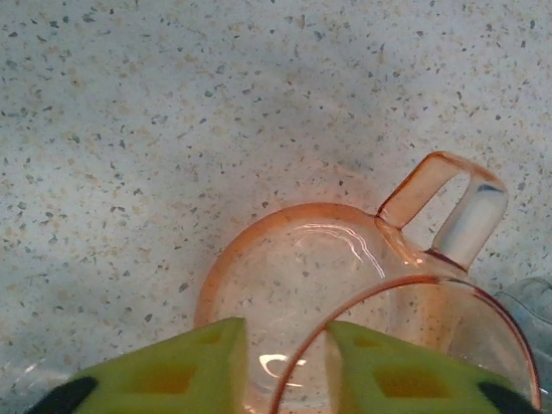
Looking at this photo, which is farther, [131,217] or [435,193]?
[435,193]

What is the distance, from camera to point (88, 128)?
15.3cm

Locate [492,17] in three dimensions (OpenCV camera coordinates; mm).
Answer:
(109, -95, 191)

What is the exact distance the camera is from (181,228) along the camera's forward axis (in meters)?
0.164

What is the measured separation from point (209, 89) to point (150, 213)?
5.7 centimetres

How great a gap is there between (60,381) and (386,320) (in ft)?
0.473

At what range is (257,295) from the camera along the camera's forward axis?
174 millimetres

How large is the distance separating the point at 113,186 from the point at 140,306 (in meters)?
0.051

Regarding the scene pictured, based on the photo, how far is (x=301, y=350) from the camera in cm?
18.0

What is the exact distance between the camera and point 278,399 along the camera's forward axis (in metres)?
0.175

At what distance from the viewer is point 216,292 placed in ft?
0.557

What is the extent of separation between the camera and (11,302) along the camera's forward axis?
0.498 feet

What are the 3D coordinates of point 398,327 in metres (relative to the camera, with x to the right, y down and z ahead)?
(0.059, 0.058, 0.189)

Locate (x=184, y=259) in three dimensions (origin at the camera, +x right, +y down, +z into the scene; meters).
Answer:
(-0.038, 0.022, 0.166)

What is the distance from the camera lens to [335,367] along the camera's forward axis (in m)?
0.082

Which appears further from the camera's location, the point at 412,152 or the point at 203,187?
the point at 412,152

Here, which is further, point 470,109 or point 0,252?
point 470,109

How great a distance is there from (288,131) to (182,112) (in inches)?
1.79

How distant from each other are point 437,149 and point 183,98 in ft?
0.401

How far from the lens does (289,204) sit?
0.572 feet

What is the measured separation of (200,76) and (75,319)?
0.362 feet
